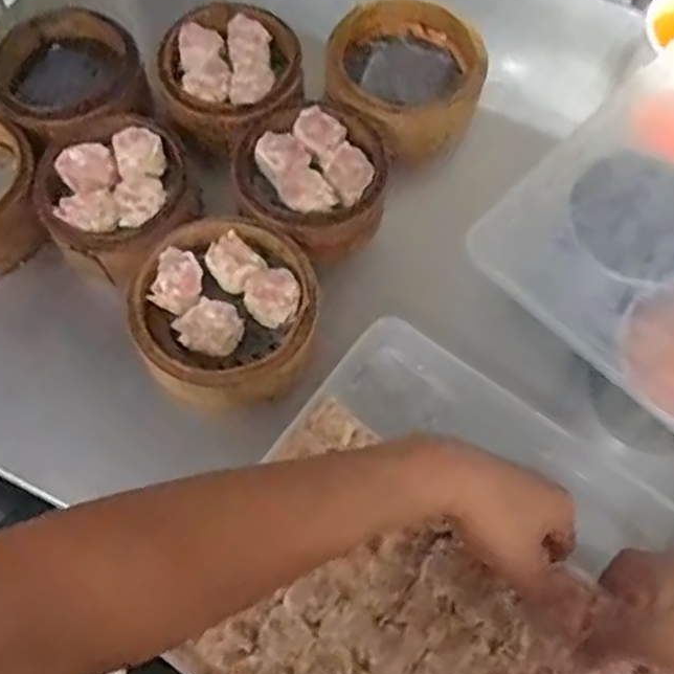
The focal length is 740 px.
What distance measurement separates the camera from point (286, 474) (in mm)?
403

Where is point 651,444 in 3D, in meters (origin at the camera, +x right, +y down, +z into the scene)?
(0.256, 0.087, 0.598)

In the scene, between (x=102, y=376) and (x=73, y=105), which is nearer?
(x=73, y=105)

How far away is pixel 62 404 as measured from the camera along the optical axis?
2.455 ft

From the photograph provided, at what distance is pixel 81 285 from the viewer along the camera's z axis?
689mm

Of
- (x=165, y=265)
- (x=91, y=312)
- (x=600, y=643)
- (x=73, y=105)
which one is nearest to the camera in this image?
(x=600, y=643)

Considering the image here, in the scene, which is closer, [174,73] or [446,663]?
[446,663]

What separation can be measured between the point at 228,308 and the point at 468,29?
1.077ft

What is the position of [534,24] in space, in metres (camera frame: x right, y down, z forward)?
(0.213, -0.338, 0.803)

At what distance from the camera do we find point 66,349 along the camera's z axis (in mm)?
718

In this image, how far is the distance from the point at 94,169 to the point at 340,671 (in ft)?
1.423

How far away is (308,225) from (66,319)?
0.866 ft

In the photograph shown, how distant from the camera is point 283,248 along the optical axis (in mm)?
582

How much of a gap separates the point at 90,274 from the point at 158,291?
0.512 ft

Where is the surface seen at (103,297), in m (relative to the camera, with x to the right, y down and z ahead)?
(-0.224, -0.038, 0.716)

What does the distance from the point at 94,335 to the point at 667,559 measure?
1.780ft

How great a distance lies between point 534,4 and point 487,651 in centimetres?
65.3

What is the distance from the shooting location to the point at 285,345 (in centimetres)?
56.1

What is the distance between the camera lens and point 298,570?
0.391 metres

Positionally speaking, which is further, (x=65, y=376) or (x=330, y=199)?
(x=65, y=376)

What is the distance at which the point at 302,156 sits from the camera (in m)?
0.610

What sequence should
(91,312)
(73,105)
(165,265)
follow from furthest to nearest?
(91,312) > (73,105) > (165,265)

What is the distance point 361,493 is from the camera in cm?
40.5
